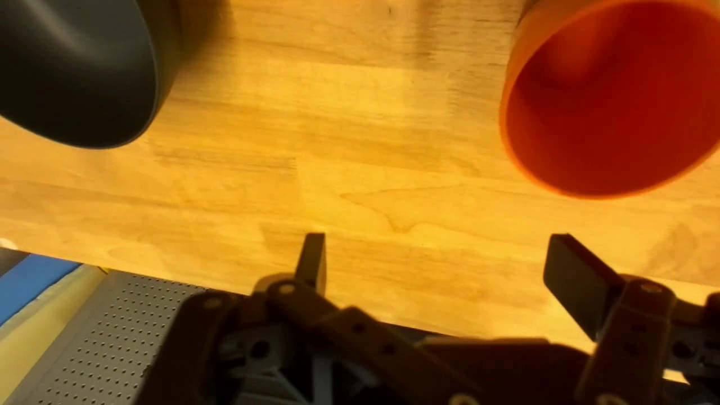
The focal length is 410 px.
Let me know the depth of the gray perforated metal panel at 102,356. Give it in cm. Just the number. 97.6
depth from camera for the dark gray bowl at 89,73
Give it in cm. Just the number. 29.4
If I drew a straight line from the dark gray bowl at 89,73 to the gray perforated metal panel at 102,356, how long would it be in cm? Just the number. 91.9
